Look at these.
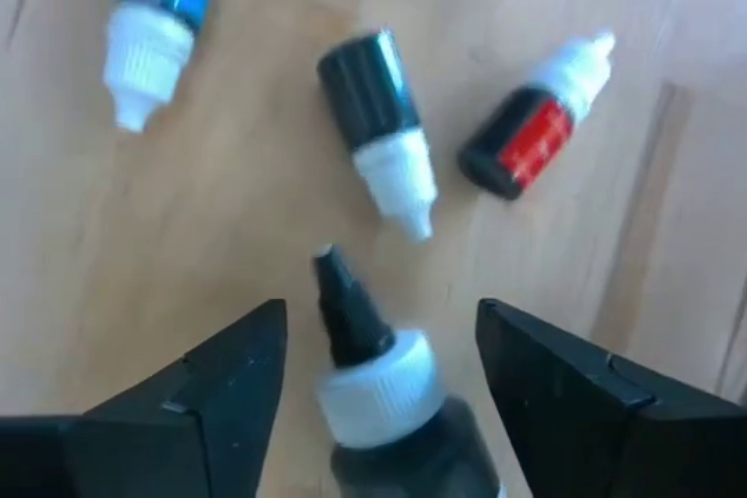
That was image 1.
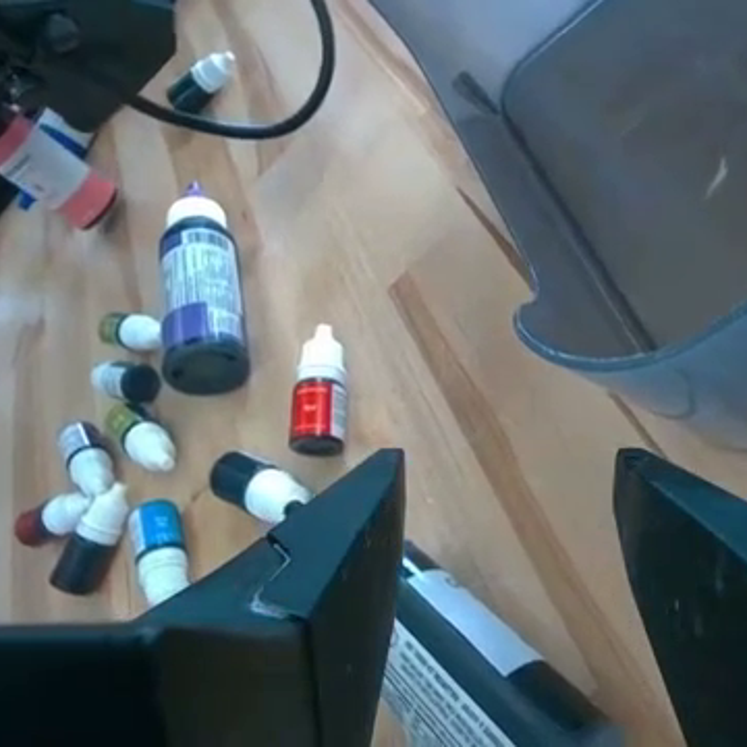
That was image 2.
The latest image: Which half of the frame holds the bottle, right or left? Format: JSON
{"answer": "left"}

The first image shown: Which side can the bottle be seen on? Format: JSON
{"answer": "right"}

